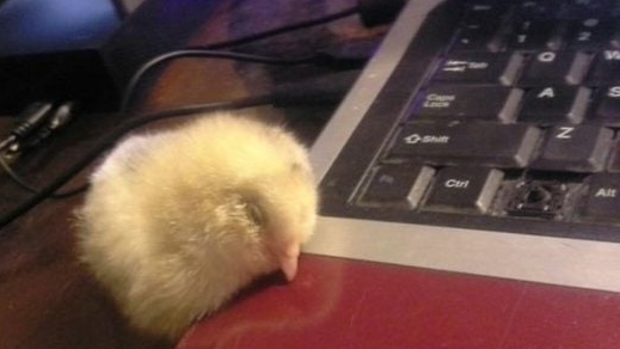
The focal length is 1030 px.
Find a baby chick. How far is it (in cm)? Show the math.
Location: (195, 216)
Edges: (94, 274), (305, 154)
Size in the image = √((305 − 94)² + (274 − 154)²) = 243 px
Physical size ≈ 6.4 cm
Depth = focal length × physical size ÷ size in the image = 1030 × 6.4 ÷ 243 = 27.1 cm
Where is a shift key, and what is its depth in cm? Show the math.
Location: (466, 144)
Edges: (392, 145), (536, 144)
Size in the image = √((536 − 392)² + (145 − 144)²) = 144 px
Physical size ≈ 3.7 cm
Depth = focal length × physical size ÷ size in the image = 1030 × 3.7 ÷ 144 = 26.5 cm
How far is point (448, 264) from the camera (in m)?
0.24
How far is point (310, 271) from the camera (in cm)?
26.0
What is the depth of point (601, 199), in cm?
23.6
